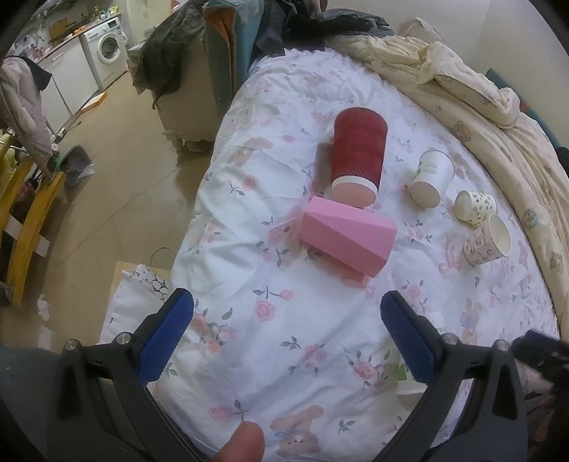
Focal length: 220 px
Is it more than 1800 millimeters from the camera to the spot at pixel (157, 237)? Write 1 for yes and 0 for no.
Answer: 0
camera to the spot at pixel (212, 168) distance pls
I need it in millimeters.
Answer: 298 millimeters
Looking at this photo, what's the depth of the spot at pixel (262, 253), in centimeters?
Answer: 23.1 centimeters
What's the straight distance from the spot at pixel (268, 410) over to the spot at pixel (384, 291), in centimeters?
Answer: 18.5 centimeters
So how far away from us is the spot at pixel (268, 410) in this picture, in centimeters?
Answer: 15.6 centimeters
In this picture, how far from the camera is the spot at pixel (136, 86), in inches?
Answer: 20.0 inches
